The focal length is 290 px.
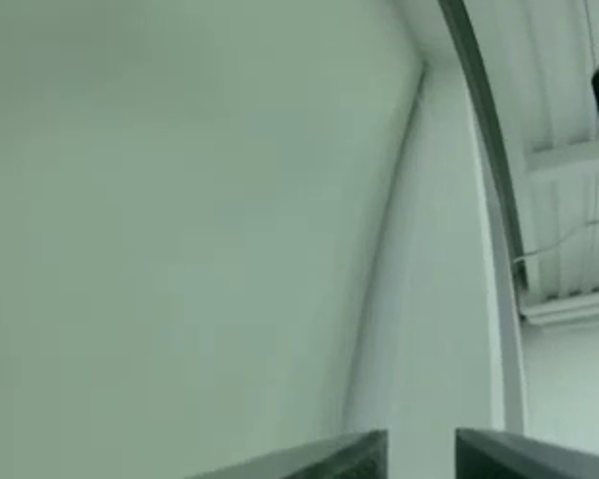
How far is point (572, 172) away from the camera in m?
1.103

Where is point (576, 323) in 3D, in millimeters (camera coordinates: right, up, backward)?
(2245, -651, -1592)

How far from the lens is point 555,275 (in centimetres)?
176.5

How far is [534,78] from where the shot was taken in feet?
3.458

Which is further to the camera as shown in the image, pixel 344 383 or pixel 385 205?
pixel 385 205

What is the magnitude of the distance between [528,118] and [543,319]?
1.606m

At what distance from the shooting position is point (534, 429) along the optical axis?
4.519ft

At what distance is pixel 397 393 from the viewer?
25.2 centimetres

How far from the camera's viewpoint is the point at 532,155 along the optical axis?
4.173 feet

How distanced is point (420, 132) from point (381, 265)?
16.48 inches

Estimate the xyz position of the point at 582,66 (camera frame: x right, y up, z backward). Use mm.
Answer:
(1238, 941, -886)

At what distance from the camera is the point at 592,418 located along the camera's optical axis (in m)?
1.114

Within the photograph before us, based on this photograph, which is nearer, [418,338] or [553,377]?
[418,338]

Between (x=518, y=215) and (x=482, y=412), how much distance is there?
1690 millimetres

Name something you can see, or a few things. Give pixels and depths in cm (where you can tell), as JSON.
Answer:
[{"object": "blind", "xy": [74, 186]}, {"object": "white frame post", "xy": [449, 358], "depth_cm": 24.1}]

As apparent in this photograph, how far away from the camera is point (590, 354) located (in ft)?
4.620

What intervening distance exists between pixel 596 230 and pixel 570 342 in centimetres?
101.9
